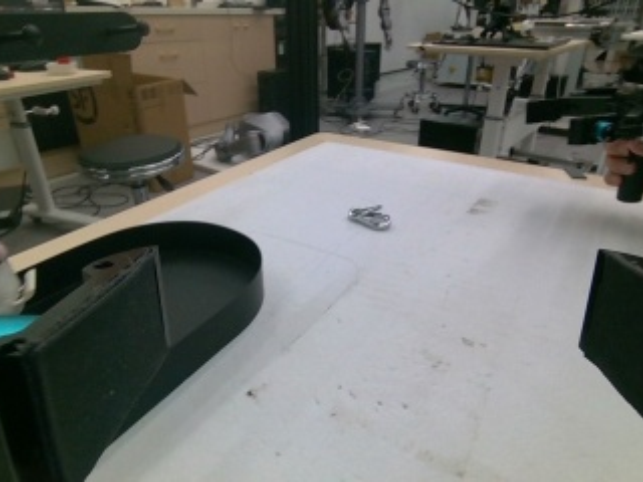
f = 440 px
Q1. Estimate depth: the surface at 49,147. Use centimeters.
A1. About 227.0 centimeters from the camera.

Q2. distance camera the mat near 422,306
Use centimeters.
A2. The depth is 33.0 centimeters.

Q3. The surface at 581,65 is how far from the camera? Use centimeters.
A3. Depth: 344.4 centimeters.

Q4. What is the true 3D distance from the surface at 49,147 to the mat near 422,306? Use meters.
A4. About 2.502 meters.

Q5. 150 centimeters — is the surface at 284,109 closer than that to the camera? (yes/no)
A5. No.

